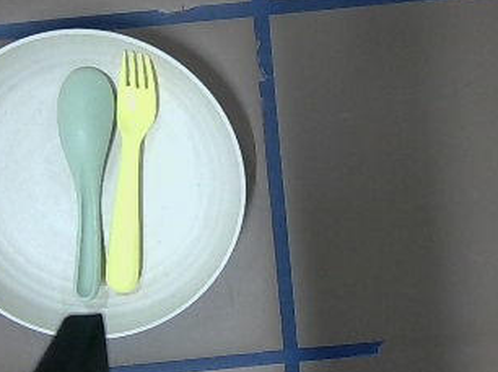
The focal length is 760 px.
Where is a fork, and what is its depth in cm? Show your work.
Location: (137, 88)
Edge pixels: (124, 293), (140, 54)
Size in the image = sqrt((140 - 124)**2 + (293 - 54)**2) = 240 px
Physical size ~ 15.8 cm
Distance = focal length * physical size / size in the image = 760 * 15.8 / 240 = 50.0 cm
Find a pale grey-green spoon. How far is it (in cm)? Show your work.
Location: (87, 108)
Edge pixels: (86, 67), (86, 296)
Size in the image = 296 - 67 = 229 px
Physical size ~ 15.1 cm
Distance = focal length * physical size / size in the image = 760 * 15.1 / 229 = 50.1 cm
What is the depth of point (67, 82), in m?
0.49
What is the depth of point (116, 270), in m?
0.50
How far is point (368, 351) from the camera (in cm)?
53.4
